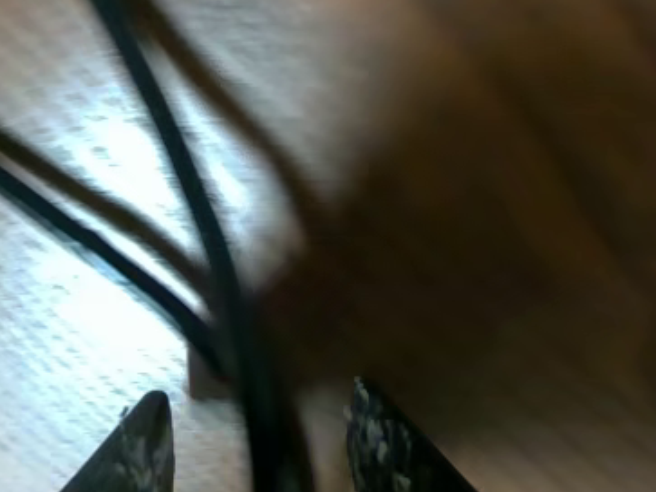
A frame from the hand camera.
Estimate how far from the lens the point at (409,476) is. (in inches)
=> The range from the camera to the point at (409,476) is 2.7 inches.
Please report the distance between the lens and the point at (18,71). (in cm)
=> The point at (18,71) lies at roughly 8.1 centimetres from the camera.
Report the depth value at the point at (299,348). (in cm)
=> The point at (299,348) has a depth from the camera of 9.6 centimetres.
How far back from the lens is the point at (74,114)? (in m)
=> Along the camera's viewing axis, the point at (74,114) is 0.083 metres out.
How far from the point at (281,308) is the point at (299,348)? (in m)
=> The straight-line distance between the point at (299,348) and the point at (281,308) is 0.008 metres.
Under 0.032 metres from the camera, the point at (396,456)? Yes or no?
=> No.
